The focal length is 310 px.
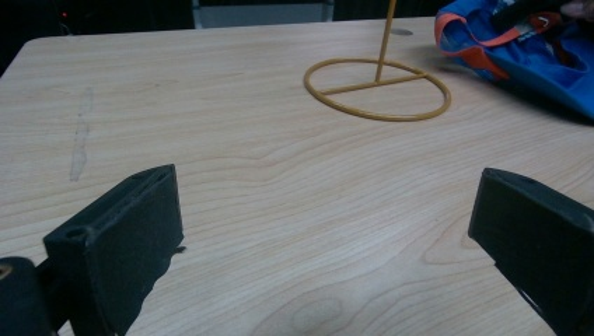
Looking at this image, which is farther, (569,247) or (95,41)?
(95,41)

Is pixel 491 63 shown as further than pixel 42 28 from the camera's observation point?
No

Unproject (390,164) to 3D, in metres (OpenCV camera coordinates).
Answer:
(0.069, -0.003, 0.227)

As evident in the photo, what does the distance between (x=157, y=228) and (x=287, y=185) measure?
131 millimetres

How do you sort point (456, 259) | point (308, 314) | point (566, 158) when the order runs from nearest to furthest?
point (308, 314), point (456, 259), point (566, 158)

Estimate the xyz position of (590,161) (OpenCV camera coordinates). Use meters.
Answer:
(0.238, -0.005, 0.245)

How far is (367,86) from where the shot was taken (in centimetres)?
33.6

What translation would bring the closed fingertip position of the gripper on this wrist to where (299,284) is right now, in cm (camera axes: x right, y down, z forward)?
(-0.9, 4.9, 3.4)

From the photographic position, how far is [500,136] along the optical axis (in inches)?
10.61

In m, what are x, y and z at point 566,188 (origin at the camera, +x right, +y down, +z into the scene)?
(0.194, 0.014, 0.217)

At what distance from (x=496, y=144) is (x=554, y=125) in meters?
0.087

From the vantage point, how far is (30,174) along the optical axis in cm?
19.9

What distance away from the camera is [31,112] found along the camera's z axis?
260 millimetres

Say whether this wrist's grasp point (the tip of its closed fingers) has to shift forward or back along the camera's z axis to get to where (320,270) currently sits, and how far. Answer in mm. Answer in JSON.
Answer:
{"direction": "forward", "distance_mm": 40}

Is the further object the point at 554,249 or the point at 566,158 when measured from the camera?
the point at 566,158

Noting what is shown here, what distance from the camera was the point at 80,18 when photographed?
1563 mm

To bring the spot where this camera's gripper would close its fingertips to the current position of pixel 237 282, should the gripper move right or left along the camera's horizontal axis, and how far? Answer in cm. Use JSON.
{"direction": "left", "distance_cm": 3.8}

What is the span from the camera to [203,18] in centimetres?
158.1

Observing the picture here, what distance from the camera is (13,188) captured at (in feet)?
0.619

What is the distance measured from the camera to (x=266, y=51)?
419 mm

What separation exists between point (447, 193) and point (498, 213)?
130mm

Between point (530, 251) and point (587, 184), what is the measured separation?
0.216m

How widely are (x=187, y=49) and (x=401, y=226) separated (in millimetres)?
363

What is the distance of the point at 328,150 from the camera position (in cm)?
23.7

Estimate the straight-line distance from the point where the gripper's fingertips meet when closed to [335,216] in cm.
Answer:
7.5

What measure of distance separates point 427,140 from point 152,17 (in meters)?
1.555

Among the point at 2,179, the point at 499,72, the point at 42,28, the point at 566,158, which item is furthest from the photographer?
the point at 42,28
